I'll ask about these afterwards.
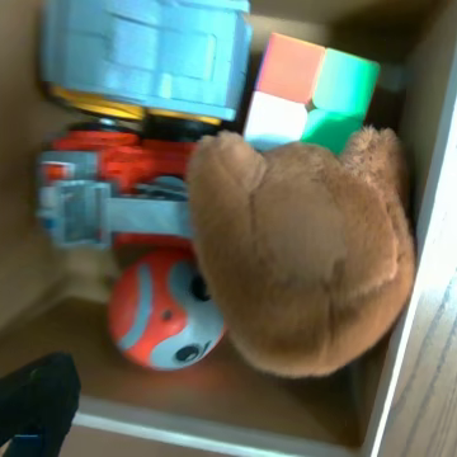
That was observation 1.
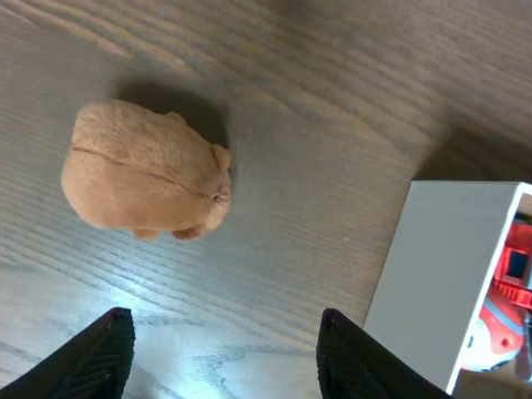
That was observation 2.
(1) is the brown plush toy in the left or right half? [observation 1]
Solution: Right.
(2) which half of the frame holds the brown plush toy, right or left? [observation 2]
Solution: Left.
